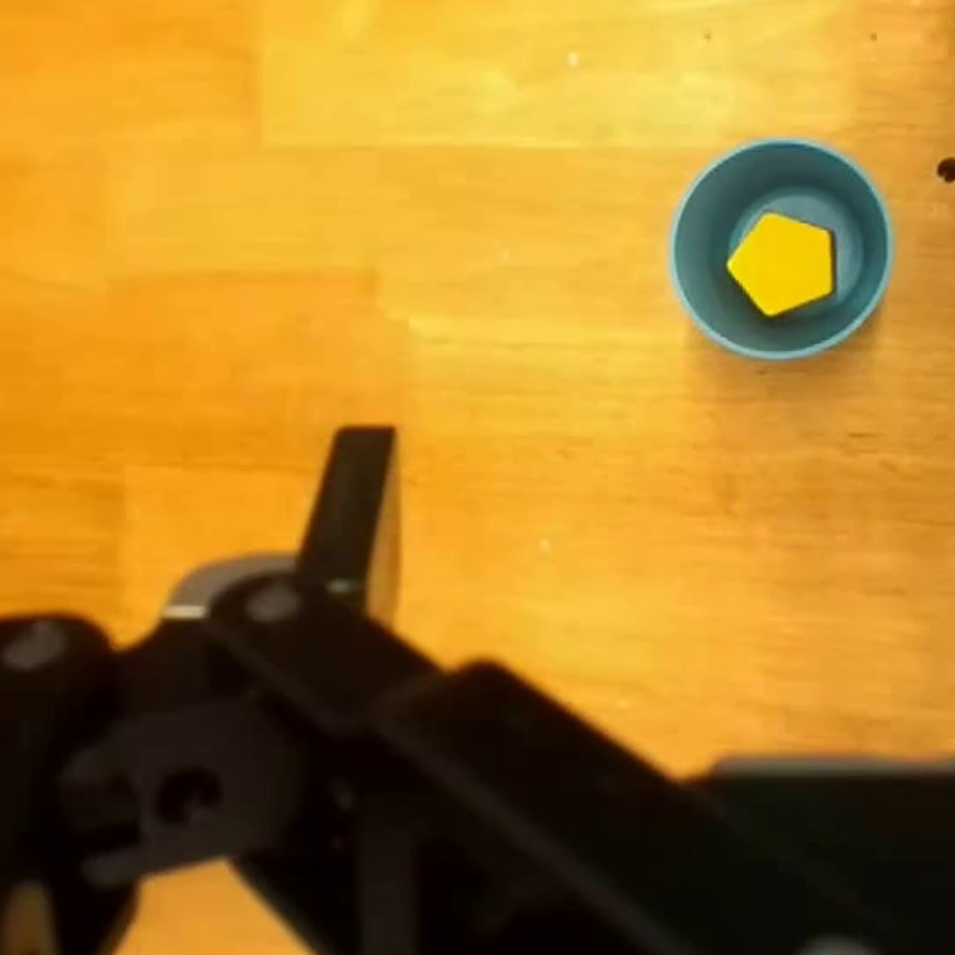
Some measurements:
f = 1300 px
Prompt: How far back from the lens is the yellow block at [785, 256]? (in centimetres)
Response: Along the camera's viewing axis, the yellow block at [785, 256] is 49 cm out.

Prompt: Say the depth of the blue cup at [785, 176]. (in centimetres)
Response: The z-distance from the camera to the blue cup at [785, 176] is 51 cm.

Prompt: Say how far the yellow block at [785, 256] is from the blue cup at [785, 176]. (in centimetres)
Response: Between the yellow block at [785, 256] and the blue cup at [785, 176], the distance is 4 cm.

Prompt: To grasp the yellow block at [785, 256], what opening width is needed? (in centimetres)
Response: The yellow block at [785, 256] is roughly 4 cm across.

